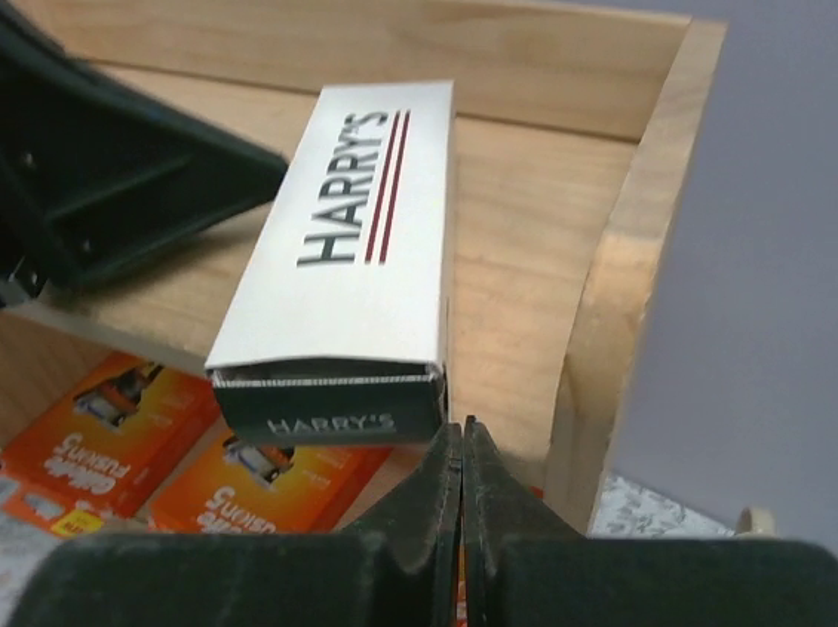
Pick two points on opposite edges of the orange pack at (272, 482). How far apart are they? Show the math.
Real size ≈ 12.4 cm
Endpoints: (174, 480), (366, 484)
Apparent size = √((366 - 174)² + (484 - 480)²) = 192 px
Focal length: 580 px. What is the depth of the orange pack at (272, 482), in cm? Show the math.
Depth = focal length × real size / apparent size = 580 × 12.4 / 192 = 37.5 cm
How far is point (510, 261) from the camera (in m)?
0.214
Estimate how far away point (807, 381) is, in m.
0.464
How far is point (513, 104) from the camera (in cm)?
28.1
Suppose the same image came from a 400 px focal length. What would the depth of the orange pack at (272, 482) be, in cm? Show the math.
Depth = focal length × real size / apparent size = 400 × 12.4 / 192 = 25.8 cm
